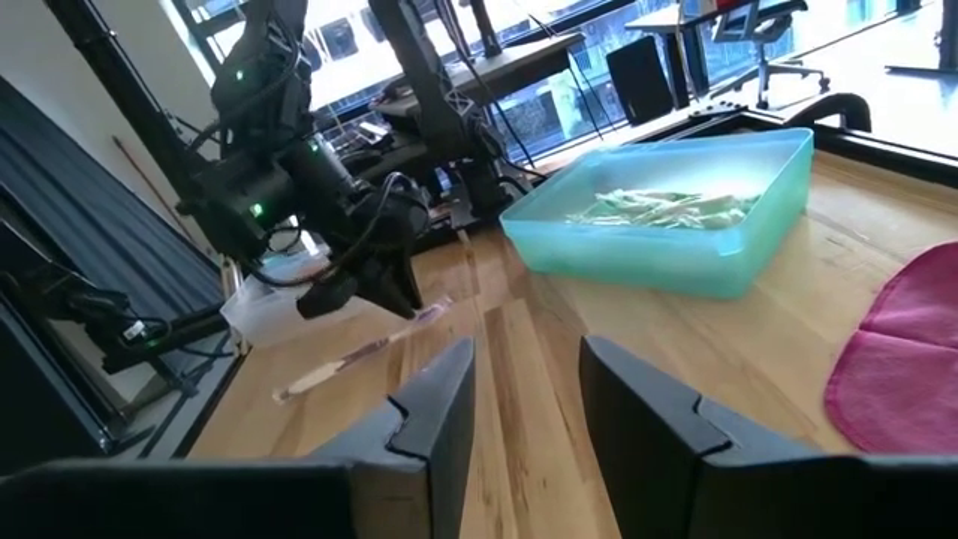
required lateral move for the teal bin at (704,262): Right.
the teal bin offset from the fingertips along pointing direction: 0.254 meters.
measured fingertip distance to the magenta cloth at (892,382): 0.271 meters.
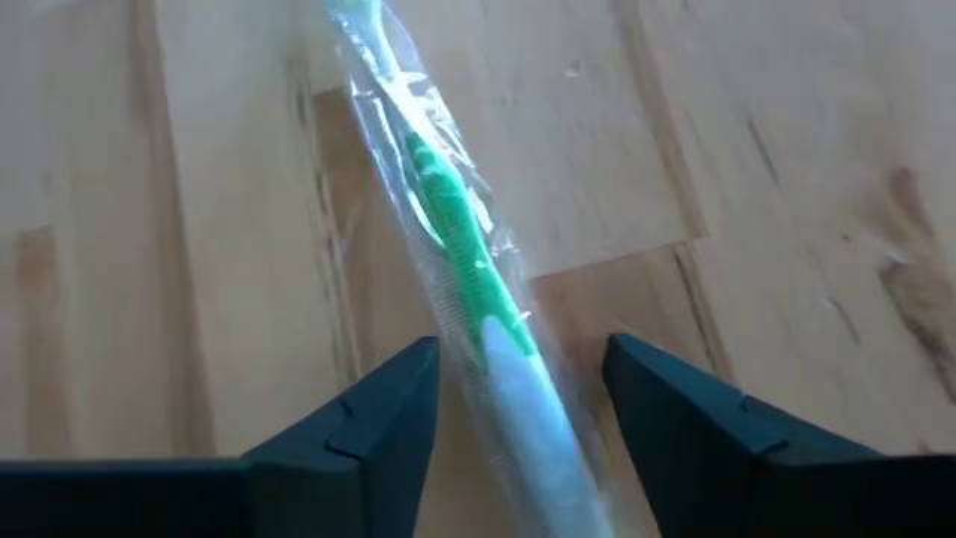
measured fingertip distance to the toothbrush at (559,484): 0.032 meters.
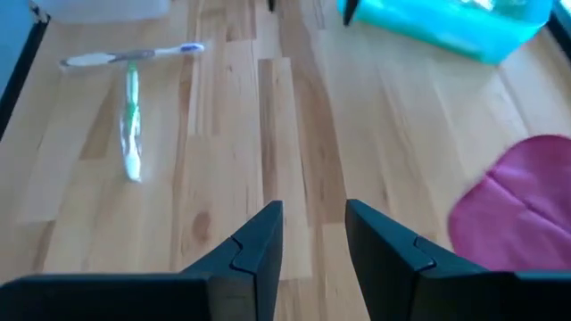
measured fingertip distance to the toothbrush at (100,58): 0.433 meters.
